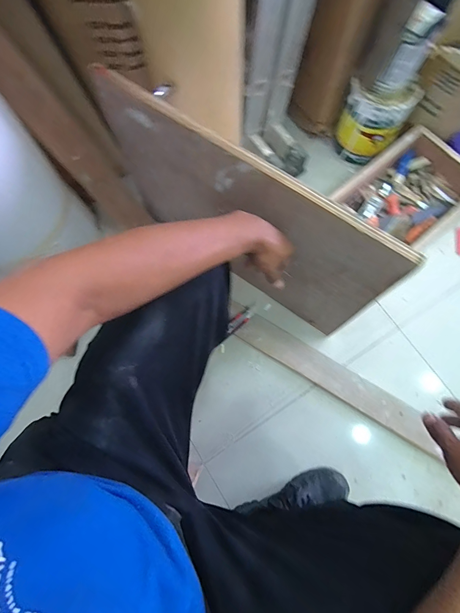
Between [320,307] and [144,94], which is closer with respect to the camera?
[144,94]

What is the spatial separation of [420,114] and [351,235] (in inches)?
23.87

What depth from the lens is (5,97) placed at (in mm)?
545

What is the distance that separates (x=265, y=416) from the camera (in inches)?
31.42

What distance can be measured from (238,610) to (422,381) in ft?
2.115

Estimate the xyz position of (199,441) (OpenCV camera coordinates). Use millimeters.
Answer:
(-73, 321, 773)

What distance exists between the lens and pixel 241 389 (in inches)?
31.95

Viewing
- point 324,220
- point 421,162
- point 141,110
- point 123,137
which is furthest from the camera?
point 421,162

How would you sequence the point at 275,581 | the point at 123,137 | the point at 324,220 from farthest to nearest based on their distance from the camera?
1. the point at 123,137
2. the point at 324,220
3. the point at 275,581

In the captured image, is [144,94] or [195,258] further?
[144,94]

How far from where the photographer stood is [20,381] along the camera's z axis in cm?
21.8

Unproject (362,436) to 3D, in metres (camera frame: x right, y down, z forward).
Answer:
(0.319, 0.312, 0.780)

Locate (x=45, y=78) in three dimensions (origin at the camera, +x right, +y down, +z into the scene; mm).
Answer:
(-342, -423, 604)

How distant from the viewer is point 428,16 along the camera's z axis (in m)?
0.638

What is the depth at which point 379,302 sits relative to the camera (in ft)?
2.759

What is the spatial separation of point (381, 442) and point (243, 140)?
2.827ft

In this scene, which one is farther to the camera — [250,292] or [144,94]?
[250,292]

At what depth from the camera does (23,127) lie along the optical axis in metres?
0.598

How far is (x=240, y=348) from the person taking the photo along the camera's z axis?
82.9cm

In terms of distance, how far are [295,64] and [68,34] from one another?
1.622 ft

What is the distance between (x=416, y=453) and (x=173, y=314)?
2.259ft

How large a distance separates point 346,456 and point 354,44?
3.139 ft

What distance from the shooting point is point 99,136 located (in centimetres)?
70.0
